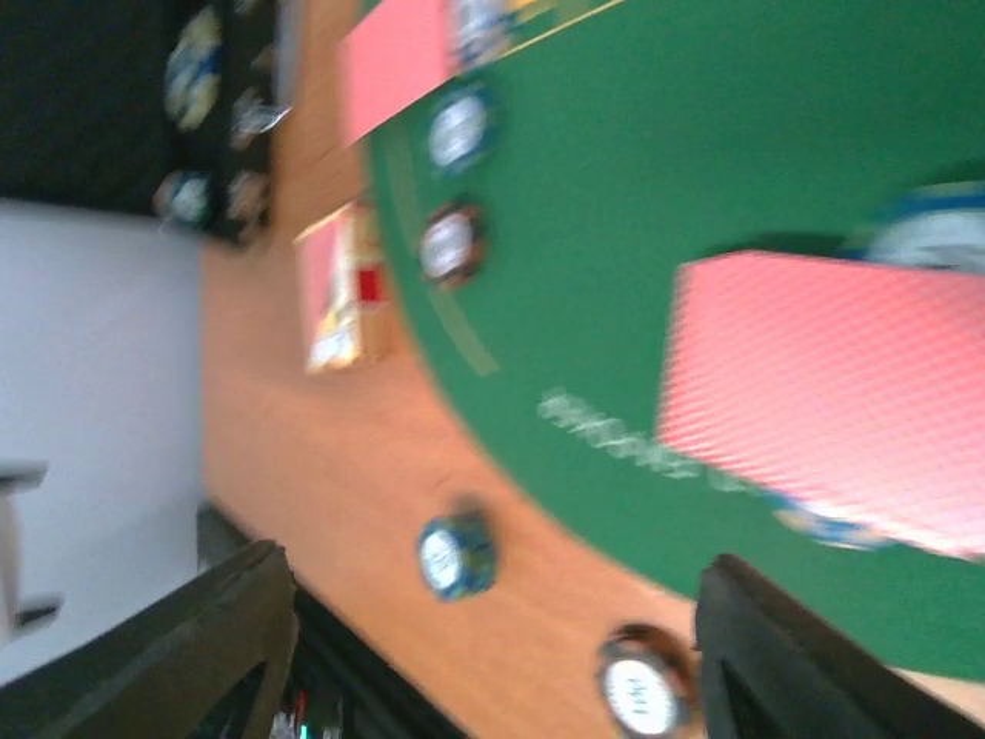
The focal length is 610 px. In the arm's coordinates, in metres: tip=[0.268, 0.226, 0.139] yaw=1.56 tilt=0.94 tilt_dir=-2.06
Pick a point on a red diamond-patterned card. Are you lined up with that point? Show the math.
Red diamond-patterned card: pixel (825, 377)
Spot straight below the gripper: (822, 474)
Gap right in the image ≈ 0.001 m
Gap up in the image ≈ 0.027 m
Image right, in the arm's axes = (cos(yaw), sin(yaw)) = (cos(1.56), sin(1.56)) = (0.011, 1.000)
Image up, in the arm's axes = (-sin(yaw), cos(yaw)) = (-1.000, 0.011)
Move = gap right × image right + gap up × image up = 0.001 × (0.011, 1.000) + 0.027 × (-1.000, 0.011) = (-0.027, 0.001) m
New position = tip + move = (0.268, 0.226) + (-0.027, 0.001) = (0.241, 0.227) m
Distance to move = √((-0.027)² + 0.001²) = 0.027 m
Lined up (within 0.02 m)? 0.027 ≥ 0.02, so no
